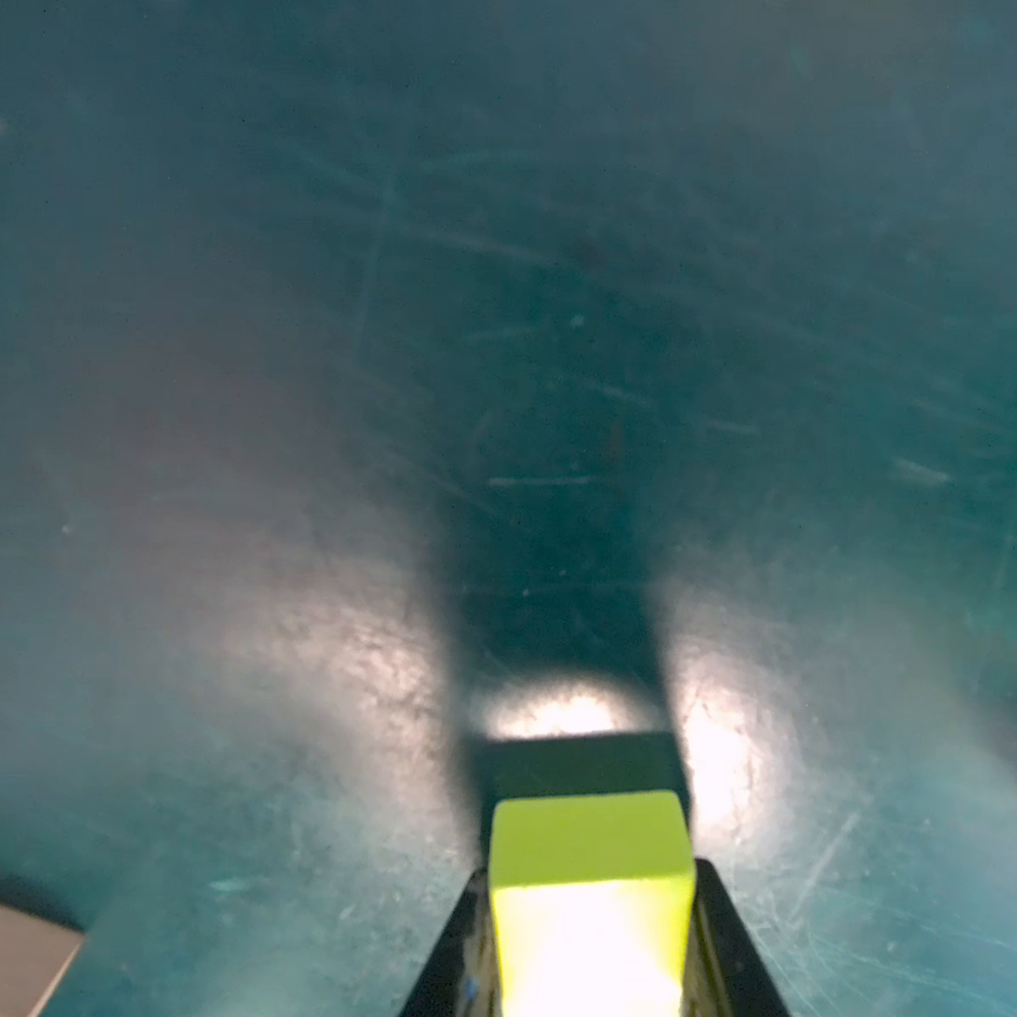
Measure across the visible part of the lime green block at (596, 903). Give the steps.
Real size ≈ 2.7 cm
Endpoints: (491, 903), (691, 903)
Size in pixels = 691 - 491 = 200 px
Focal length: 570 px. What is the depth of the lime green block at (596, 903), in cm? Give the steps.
Depth = focal length * real size / size in pixels = 570 * 2.7 / 200 = 7.7 cm
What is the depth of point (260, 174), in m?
0.055
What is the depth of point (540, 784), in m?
0.089
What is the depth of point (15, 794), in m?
0.085
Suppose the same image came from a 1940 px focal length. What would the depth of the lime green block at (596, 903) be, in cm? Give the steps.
Depth = focal length * real size / size in pixels = 1940 * 2.7 / 200 = 26.2 cm
